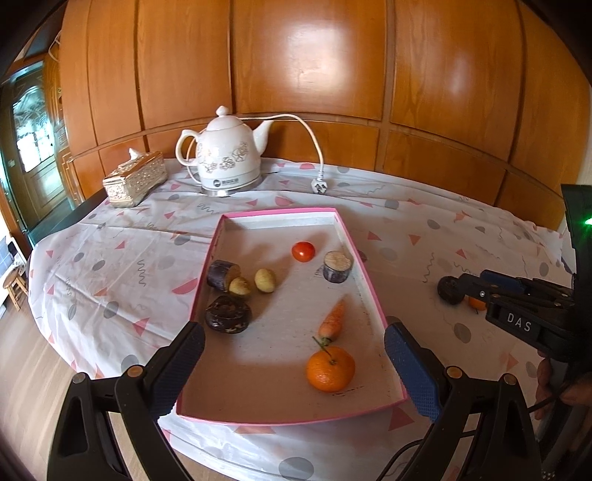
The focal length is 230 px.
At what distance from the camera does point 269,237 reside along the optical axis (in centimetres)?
34.9

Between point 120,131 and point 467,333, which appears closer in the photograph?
point 467,333

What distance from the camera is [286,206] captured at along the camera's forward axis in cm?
41.0

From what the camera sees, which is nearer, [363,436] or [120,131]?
[363,436]

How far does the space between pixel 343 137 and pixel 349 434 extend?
0.572 m

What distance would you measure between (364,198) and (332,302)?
0.262m

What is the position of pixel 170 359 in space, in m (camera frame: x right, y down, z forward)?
(-0.049, 0.040, 0.074)

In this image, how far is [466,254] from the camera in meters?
0.340

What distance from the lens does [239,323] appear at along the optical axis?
207 mm

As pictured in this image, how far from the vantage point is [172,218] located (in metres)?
0.415

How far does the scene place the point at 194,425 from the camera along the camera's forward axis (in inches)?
6.14

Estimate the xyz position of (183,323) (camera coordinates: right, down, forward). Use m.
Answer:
(-0.128, 0.075, 0.233)

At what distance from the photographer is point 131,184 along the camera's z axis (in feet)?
1.483

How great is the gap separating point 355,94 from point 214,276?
0.491 m

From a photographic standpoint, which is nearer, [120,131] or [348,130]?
[348,130]

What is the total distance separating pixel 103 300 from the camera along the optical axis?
249 mm
